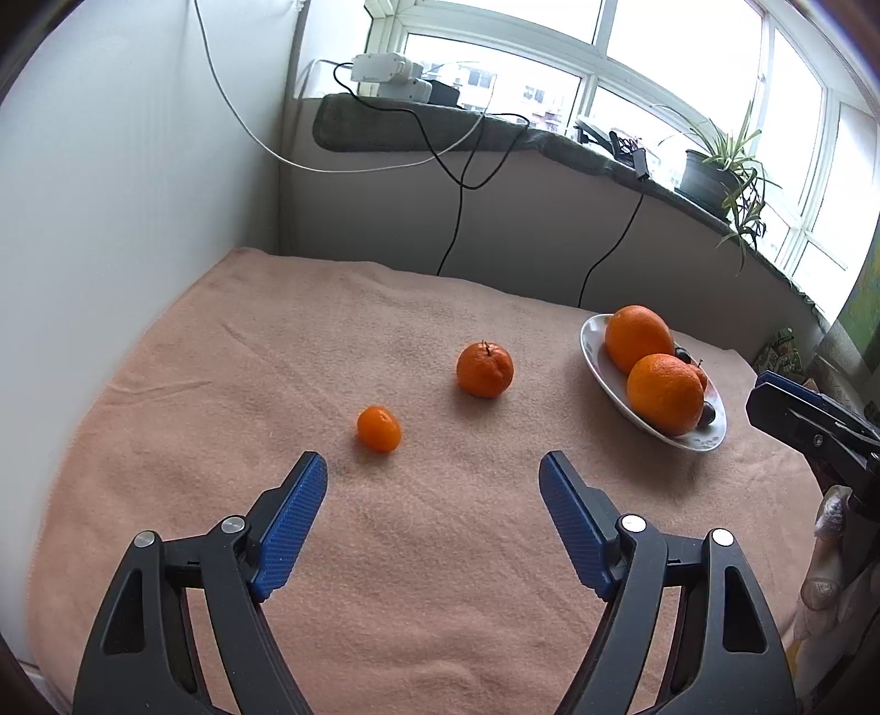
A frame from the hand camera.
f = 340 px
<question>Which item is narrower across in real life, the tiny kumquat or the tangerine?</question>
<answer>the tiny kumquat</answer>
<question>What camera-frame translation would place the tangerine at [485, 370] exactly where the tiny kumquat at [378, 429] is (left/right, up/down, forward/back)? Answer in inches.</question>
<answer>left: 2.7 inches, down: 1.3 inches, back: 1.6 inches</answer>
